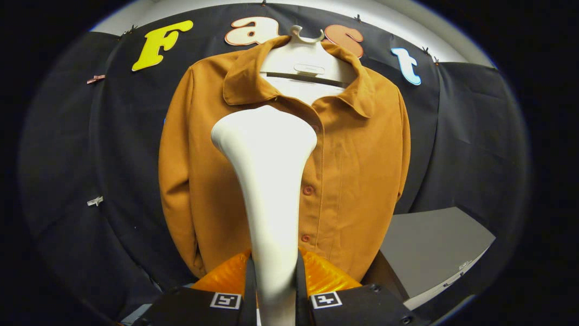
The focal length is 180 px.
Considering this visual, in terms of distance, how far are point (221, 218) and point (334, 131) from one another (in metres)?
0.225

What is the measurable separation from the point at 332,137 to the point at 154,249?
3.486 ft

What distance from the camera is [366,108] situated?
0.242m

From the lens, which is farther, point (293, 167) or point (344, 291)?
point (293, 167)

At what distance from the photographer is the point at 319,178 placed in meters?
0.258

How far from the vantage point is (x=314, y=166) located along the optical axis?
25.4 centimetres

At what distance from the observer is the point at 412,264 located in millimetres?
227

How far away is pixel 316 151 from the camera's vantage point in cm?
25.0

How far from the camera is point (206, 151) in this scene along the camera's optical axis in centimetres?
22.6

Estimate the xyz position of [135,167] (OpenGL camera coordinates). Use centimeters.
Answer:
(-62.9, -0.3, -52.6)

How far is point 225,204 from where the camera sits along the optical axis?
0.240m

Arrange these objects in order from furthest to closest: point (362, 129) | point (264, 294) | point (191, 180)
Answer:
point (362, 129) → point (191, 180) → point (264, 294)

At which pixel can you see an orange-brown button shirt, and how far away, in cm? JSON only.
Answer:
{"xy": [359, 158], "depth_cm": 26.3}

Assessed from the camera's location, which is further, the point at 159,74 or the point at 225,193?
the point at 159,74

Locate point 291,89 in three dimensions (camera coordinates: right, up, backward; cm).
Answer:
(0.5, 12.1, -23.3)

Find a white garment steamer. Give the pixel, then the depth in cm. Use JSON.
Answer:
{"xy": [267, 180], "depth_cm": 10.9}

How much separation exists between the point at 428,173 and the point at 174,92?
1.331 meters

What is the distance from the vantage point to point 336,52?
24.7 cm

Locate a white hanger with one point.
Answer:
(305, 63)

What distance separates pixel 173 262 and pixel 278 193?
1058mm
